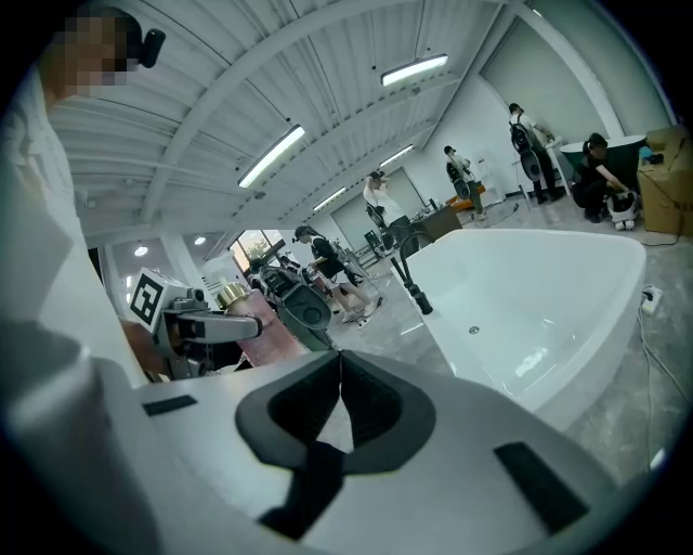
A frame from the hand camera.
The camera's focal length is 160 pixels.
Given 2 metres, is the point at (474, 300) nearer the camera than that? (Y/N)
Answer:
Y
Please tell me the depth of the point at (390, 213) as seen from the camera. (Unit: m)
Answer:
Roughly 2.26 metres.
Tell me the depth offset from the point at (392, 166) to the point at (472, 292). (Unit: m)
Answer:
Close to -3.30 metres.
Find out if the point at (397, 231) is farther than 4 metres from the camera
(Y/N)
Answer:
N
